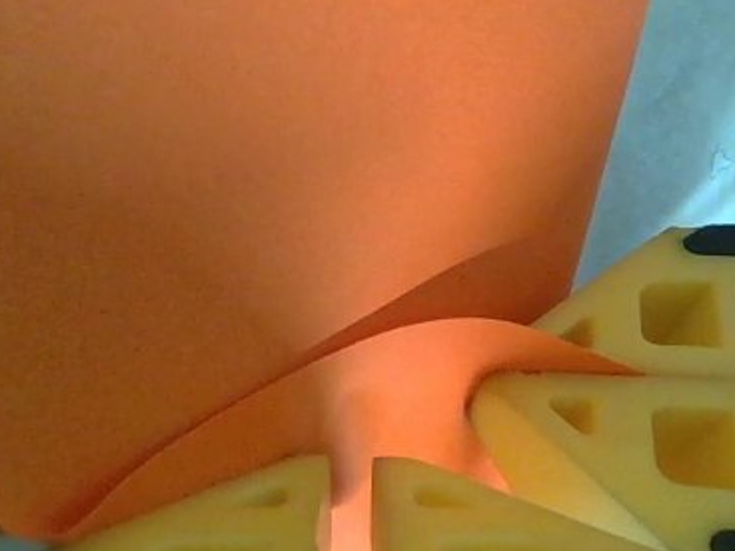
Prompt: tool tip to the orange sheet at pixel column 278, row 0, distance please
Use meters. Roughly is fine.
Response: 0.06m, roughly.

